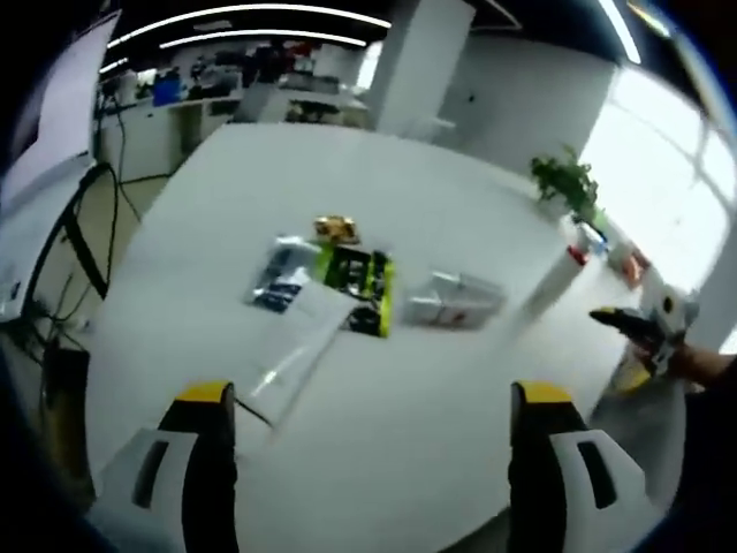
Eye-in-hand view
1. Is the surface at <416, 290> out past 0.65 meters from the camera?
no
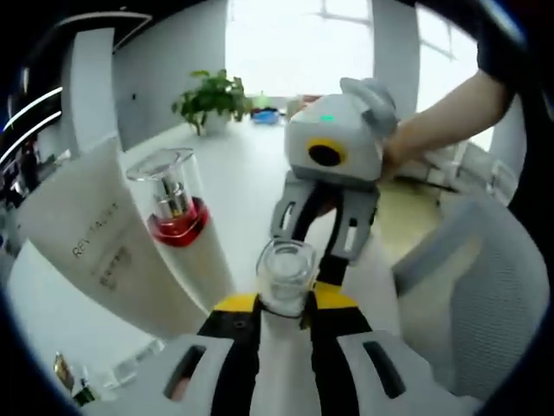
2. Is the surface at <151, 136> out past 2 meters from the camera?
yes
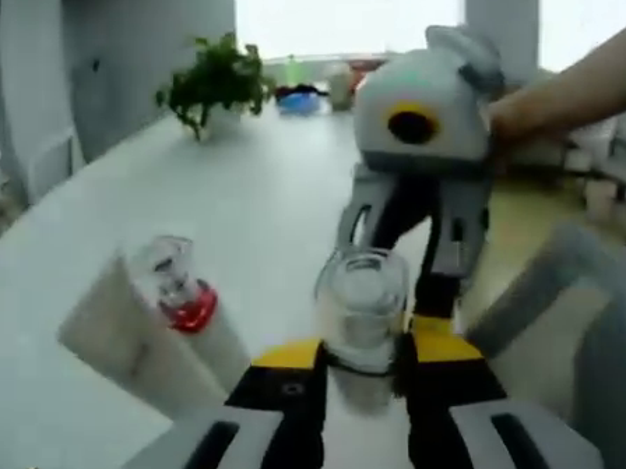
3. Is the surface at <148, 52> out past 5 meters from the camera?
no
